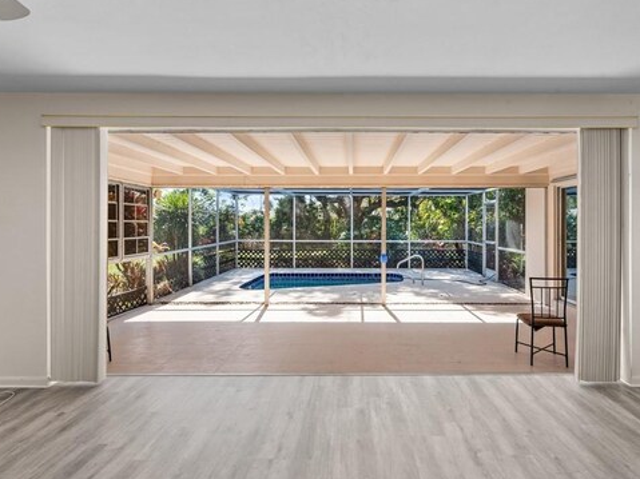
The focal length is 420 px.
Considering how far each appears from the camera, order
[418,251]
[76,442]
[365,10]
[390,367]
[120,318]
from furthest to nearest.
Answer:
[418,251] → [120,318] → [390,367] → [76,442] → [365,10]

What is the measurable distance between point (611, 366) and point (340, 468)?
107 inches

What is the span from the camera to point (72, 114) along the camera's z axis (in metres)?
3.58

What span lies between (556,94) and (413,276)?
7.11 metres

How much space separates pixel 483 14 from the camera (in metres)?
2.17

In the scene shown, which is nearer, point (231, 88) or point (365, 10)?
point (365, 10)

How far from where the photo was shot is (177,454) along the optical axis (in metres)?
2.59

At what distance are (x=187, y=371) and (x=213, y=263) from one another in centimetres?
661

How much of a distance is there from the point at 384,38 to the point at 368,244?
935cm

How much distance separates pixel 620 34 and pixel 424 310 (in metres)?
4.94

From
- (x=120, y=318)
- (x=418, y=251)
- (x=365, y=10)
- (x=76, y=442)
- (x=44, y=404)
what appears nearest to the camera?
(x=365, y=10)

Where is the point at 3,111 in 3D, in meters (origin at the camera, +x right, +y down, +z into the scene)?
(-2.71, -1.10, 3.57)

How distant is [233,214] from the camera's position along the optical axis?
11.5 meters

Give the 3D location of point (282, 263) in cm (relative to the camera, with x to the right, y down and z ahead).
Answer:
(-104, 66, 1175)

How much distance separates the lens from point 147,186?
7.31 m

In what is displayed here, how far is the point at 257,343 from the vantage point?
16.0 ft

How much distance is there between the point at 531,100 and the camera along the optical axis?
3.56 metres

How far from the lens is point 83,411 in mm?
3174

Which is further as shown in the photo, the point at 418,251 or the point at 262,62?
the point at 418,251

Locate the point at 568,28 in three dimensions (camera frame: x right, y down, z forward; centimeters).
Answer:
(141, -119, 233)

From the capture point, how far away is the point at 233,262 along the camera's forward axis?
11.7 metres

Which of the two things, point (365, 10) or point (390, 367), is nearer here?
point (365, 10)

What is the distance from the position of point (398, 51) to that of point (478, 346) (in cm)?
343
